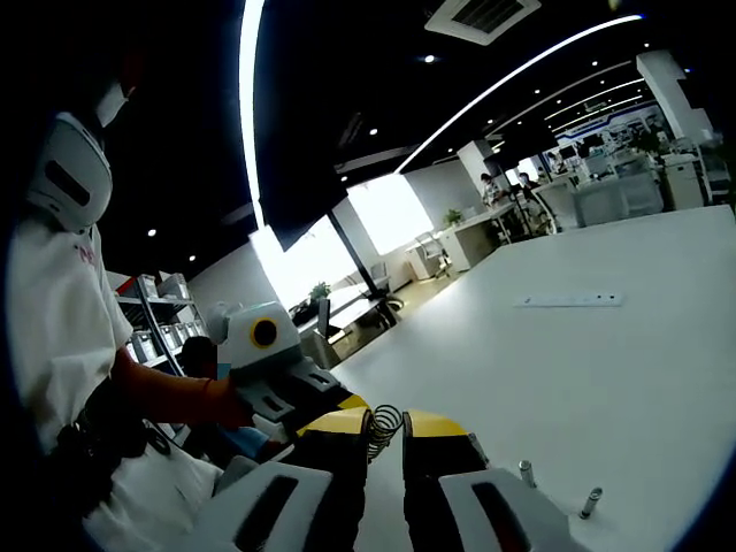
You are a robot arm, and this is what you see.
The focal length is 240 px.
What's the camera's distance to the spot at column 380, row 225 (feet)?
Answer: Around 16.2 ft.
Can you tell if the spot at column 251, row 252 is more than 6 ft away from the camera? (Y/N)
Answer: Y
What's the straight distance from the spot at column 480, row 220 over to the spot at column 506, row 377 (feet)?
Answer: Roughly 12.0 ft.
Could you figure out which of the spot at column 478, row 276 and the spot at column 213, row 283 is farther away?
Answer: The spot at column 213, row 283, it's more distant.
What is the true 3D distance from the spot at column 478, row 276 to the spot at column 384, row 196 (feet)?
Answer: About 15.0 ft apart.
Next: depth of the spot at column 480, row 220 minus depth of the spot at column 506, row 377. Report lengths in feet.
Answer: 10.3 ft farther.
Tell me how far into the scene the spot at column 384, row 196 sits, measured from the camera. Report lengths in feet.
Answer: I'd estimate 16.4 ft.
I'd like to know the distance between the spot at column 380, row 225 and the spot at column 251, row 252. Report lengths in feet.
Answer: Best guess: 8.6 ft.
